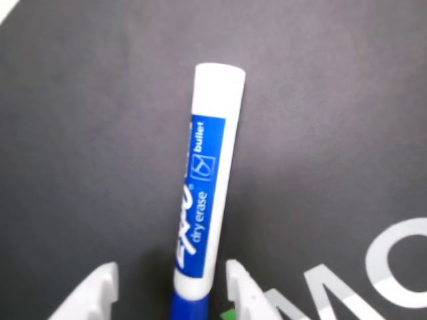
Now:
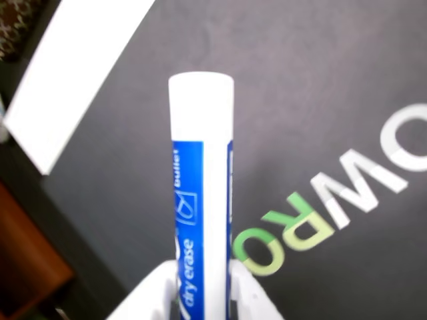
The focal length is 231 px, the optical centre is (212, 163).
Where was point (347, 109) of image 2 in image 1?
[325, 206]
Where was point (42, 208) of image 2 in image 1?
out of view
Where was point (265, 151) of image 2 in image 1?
hidden
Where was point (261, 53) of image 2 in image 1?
hidden
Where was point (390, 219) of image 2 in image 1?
out of view
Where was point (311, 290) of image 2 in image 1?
out of view
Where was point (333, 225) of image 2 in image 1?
out of view
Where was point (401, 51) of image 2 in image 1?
[422, 133]
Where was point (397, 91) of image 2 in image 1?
[404, 194]
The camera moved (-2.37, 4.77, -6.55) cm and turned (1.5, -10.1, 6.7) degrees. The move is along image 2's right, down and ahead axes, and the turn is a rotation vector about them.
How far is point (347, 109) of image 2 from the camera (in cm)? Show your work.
In image 1: (325, 206)
Lens distortion: small
Without the rotation = (325, 206) rotated by (-1.5, 10.1, -6.7) degrees = (387, 200)
Disparity in y = 200 − 109 = 91 px
Pixels from centre = 200 − 163 = 37 px
Depth = (focal length × move down − pixels from centre × move ahead) / disparity = (231 × 4.77 − 37 × (-6.55)) / 91 = (1101.87 − (-242.35)) / 91 = 1344.22 / 91 = 14.8 cm
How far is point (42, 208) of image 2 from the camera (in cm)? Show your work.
In image 1: out of view, so can't triangulate
Depth ≈ 27.0 cm
